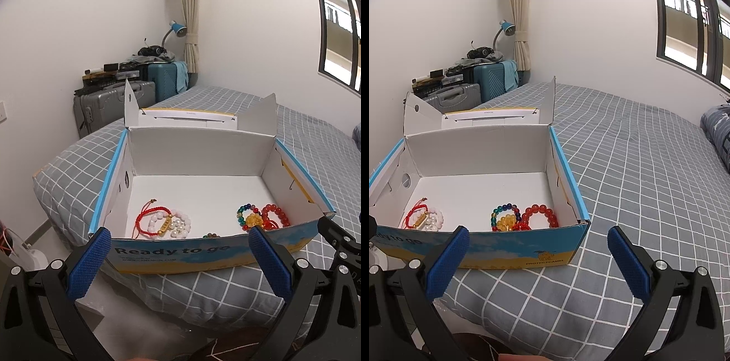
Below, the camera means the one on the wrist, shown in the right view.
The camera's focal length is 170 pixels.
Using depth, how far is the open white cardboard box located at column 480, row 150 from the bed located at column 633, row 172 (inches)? 16.0 inches
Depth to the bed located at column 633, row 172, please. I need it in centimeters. 45.1 centimeters
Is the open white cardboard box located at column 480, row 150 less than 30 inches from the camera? yes
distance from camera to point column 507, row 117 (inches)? 20.9 inches
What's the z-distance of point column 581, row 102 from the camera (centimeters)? 94.8 centimeters
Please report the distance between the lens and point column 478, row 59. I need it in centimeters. 85.7 centimeters
